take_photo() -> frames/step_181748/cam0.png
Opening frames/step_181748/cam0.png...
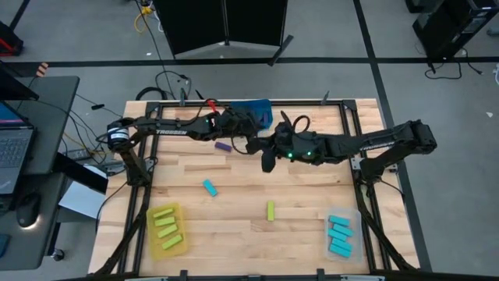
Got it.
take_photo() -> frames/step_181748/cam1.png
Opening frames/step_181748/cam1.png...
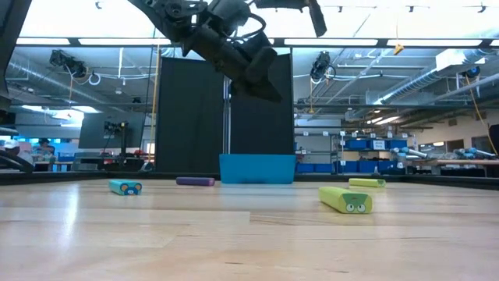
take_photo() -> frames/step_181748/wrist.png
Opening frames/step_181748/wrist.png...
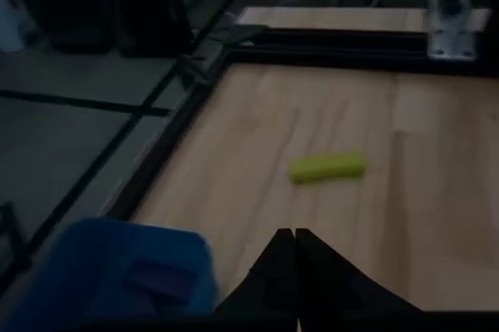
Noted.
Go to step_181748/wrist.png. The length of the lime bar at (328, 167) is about 7.8cm.
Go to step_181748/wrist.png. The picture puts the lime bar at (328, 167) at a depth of 33.7cm.
